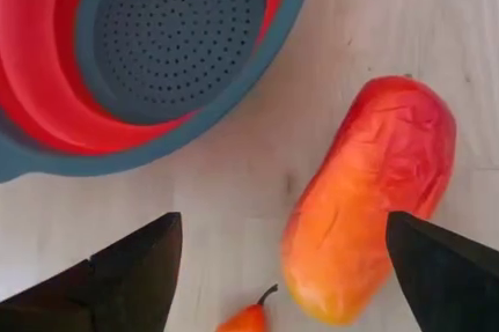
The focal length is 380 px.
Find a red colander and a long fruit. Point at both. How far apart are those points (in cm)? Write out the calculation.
Red colander: pixel (107, 46), depth ≈ 24.7 cm
Long fruit: pixel (371, 203), depth ≈ 15.6 cm
Difference in the image plane ≈ 17.2 cm
Depth difference = 24.7 − 15.6 = 9.1 cm
Straight-line distance = √(difference in the image plane² + depth difference²) = √(17.2² + 9.1²) = 19.5 cm
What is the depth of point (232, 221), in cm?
22.6
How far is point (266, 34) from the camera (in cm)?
14.1
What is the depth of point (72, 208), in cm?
26.0
